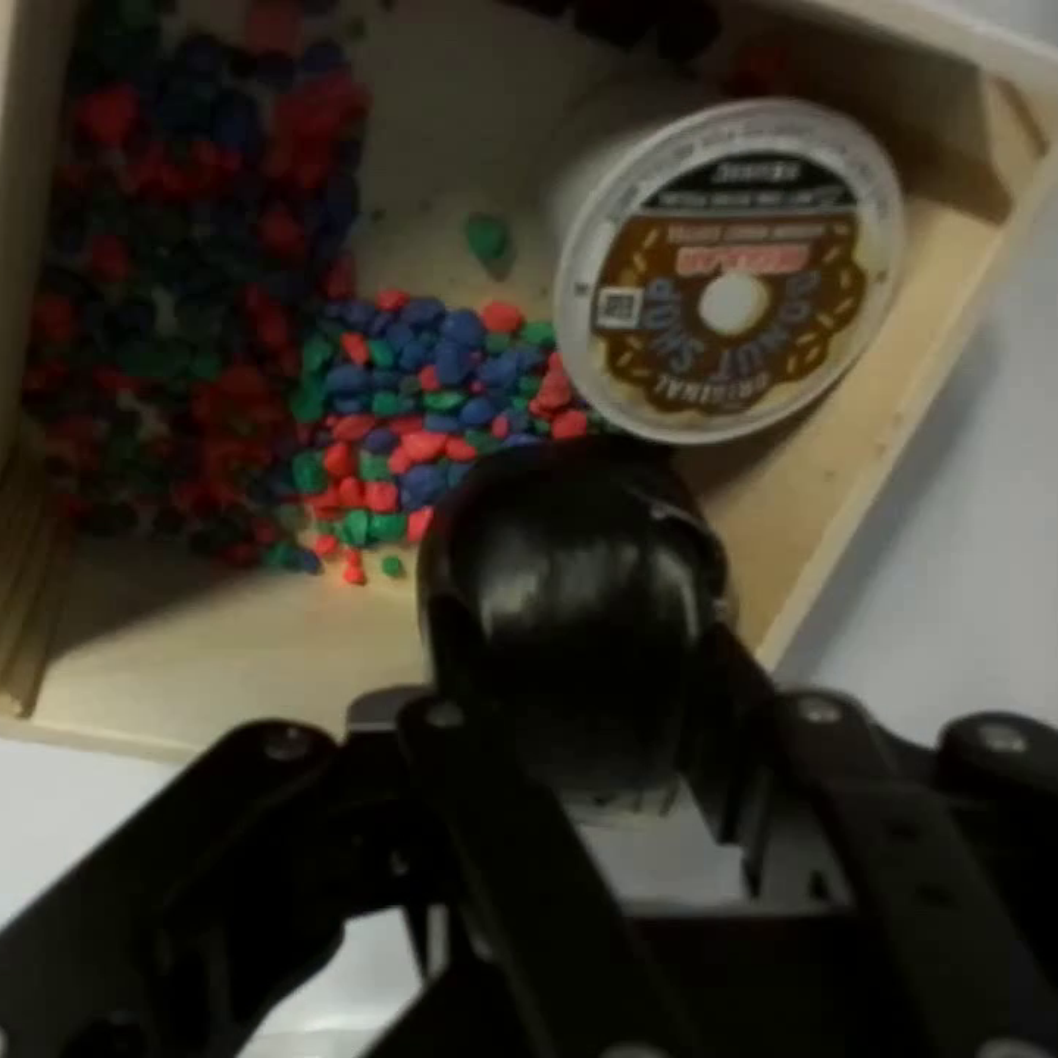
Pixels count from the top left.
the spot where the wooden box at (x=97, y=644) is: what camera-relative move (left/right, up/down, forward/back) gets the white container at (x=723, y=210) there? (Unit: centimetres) 9.7 left; 6.3 down; 4.6 forward
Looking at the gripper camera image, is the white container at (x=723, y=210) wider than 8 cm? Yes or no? No.
